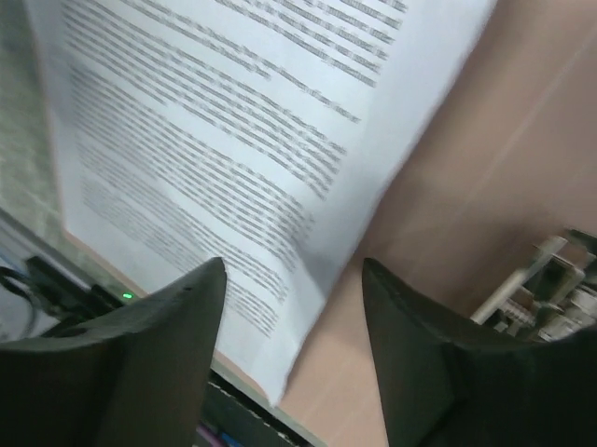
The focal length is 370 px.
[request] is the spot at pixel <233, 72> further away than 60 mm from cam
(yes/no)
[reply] Yes.
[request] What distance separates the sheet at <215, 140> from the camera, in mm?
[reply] 164 mm, roughly.
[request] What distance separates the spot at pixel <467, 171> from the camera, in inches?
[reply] Approximately 4.6 in.
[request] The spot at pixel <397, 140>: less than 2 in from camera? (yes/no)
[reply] No.
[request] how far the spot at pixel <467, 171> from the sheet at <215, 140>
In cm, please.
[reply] Just about 10.6 cm.
